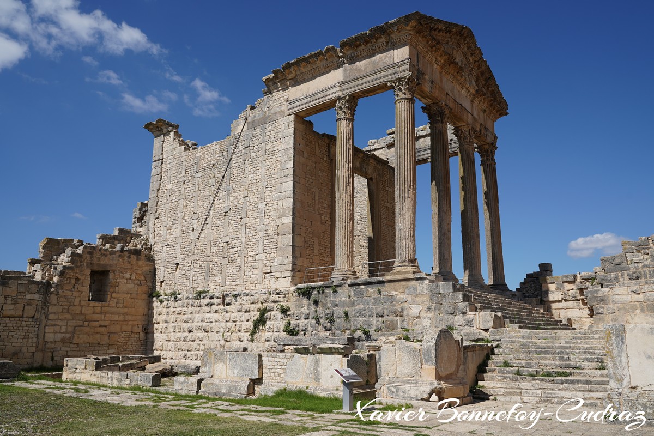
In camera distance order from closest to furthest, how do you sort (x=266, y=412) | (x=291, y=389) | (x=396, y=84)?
(x=266, y=412), (x=291, y=389), (x=396, y=84)

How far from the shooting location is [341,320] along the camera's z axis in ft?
52.6

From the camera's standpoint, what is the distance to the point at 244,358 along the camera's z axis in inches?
456

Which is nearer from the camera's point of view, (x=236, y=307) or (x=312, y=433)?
(x=312, y=433)

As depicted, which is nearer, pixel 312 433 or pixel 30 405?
pixel 312 433

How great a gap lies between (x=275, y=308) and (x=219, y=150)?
7.40 metres

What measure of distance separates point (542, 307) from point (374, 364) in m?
11.1

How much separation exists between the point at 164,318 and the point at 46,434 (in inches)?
585

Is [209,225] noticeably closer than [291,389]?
No

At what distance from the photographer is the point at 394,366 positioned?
9773 millimetres

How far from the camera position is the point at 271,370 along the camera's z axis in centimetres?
1173

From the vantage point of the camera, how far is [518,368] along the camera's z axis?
36.4 ft

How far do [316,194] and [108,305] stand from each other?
31.4 ft

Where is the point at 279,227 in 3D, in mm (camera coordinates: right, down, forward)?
(-1685, 337, 18531)

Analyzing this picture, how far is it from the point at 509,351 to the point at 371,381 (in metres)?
3.79

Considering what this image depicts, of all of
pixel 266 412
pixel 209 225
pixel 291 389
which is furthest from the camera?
pixel 209 225

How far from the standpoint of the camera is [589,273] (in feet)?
58.6

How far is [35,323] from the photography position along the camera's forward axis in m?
18.7

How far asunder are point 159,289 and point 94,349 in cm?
345

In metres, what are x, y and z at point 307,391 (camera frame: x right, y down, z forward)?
(-0.39, 3.36, 10.19)

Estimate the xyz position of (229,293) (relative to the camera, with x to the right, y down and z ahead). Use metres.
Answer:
(-3.62, 2.79, 19.39)

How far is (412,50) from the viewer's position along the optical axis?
17.0 m

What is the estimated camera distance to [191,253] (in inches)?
847
